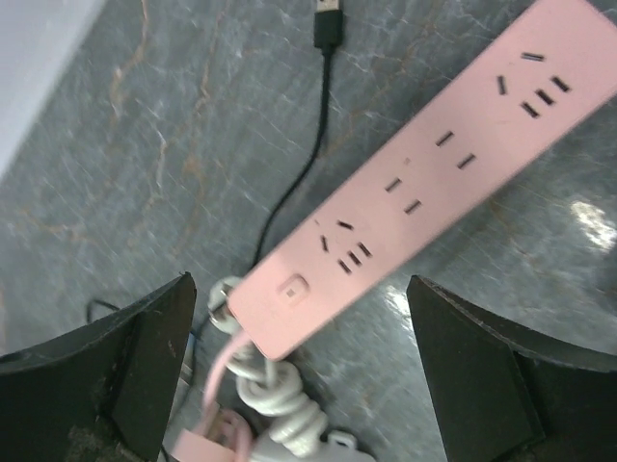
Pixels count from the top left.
the spot at (316, 39) depth value = 8 inches
the black USB connector at (328, 22) depth value = 8 inches
the pink power strip at (424, 173) depth value = 6 inches
the spot at (21, 303) depth value = 15 inches
the spot at (154, 82) depth value = 10 inches
the spot at (32, 178) depth value = 13 inches
the spot at (116, 354) z distance from camera = 3 inches
depth at the spot at (248, 339) = 9 inches
